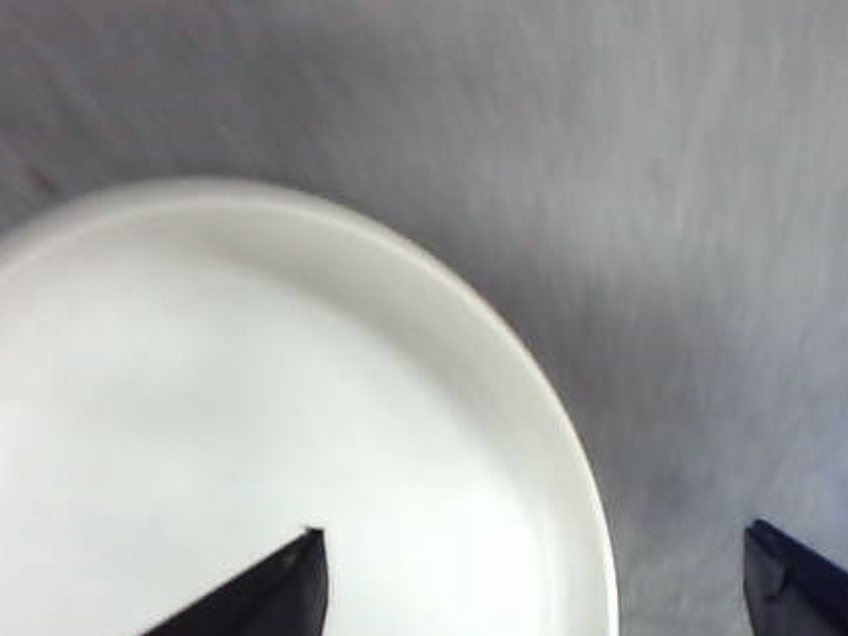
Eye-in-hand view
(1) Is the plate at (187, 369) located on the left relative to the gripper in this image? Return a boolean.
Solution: True
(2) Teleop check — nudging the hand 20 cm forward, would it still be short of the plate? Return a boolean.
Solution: False
